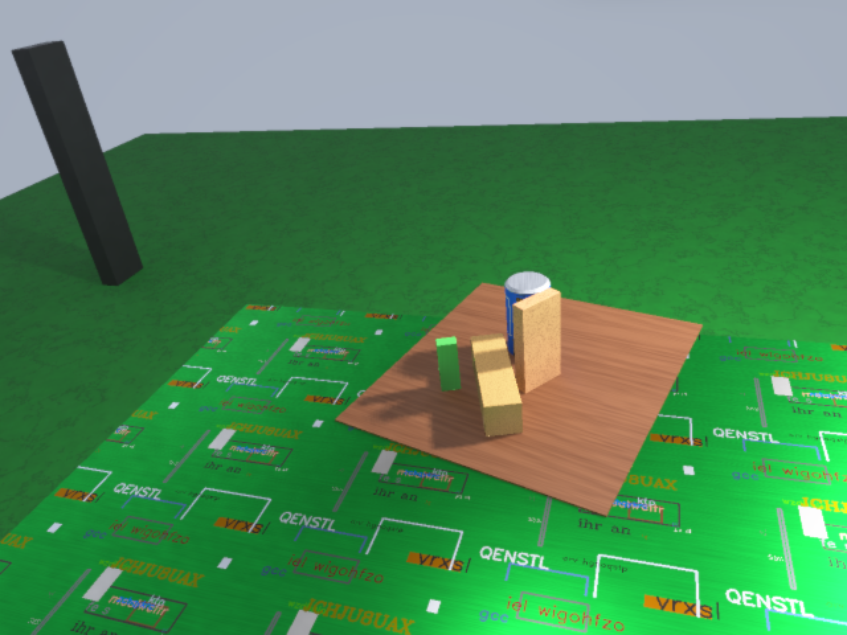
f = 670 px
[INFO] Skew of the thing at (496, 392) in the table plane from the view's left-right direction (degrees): 88°
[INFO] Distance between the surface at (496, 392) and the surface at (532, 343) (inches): 3.6in
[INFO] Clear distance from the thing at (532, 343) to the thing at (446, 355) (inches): 3.1in
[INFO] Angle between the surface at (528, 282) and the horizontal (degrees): 0°
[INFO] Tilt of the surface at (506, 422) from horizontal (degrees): 90°
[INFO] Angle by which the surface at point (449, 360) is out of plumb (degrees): 0°
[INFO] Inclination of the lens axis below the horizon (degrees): 30°
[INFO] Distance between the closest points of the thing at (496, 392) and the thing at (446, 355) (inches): 0.9in
